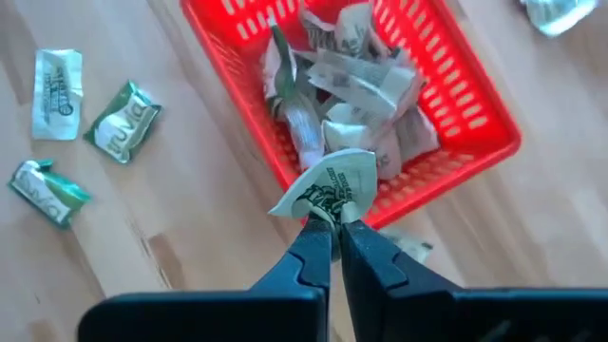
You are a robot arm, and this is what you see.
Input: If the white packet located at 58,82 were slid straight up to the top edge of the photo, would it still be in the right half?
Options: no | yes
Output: no
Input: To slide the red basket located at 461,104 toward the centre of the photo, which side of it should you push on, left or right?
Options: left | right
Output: right
